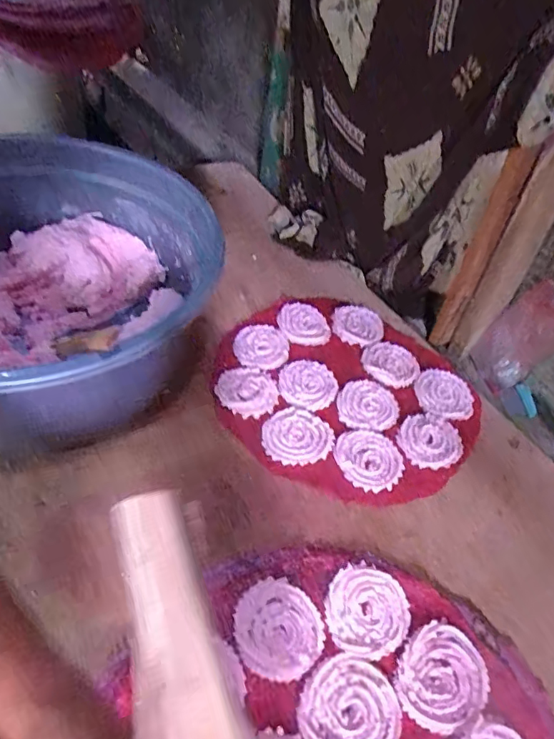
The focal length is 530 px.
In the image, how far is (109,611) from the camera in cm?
47.0

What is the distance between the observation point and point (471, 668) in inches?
18.37

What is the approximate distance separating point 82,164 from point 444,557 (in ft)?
2.101

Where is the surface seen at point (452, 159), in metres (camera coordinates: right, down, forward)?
(0.227, -0.273, 0.678)

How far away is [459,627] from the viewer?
1.613 ft

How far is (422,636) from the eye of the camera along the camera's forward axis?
0.478 m

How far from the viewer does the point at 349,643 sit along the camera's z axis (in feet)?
1.536

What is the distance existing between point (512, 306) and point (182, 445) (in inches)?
22.09

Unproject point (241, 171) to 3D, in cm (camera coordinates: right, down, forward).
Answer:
(-7.3, -41.5, 109.6)

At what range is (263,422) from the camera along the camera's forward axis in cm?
63.4

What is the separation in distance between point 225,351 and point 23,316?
0.264 metres

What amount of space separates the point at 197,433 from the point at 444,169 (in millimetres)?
468

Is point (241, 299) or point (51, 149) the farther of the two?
point (241, 299)

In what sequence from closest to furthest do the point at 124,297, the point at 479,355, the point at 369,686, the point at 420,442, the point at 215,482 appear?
the point at 369,686
the point at 215,482
the point at 420,442
the point at 124,297
the point at 479,355

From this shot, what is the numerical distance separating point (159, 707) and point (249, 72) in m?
1.417

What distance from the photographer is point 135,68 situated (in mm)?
1514

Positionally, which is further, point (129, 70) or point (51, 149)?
point (129, 70)

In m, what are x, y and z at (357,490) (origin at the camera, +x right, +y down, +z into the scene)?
(0.090, 0.134, 0.589)

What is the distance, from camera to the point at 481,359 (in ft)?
2.913

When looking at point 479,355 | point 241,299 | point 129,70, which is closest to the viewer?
point 241,299

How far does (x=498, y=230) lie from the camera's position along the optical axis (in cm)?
72.2

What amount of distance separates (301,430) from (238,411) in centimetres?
7.9

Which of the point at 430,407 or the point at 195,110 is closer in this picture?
the point at 430,407
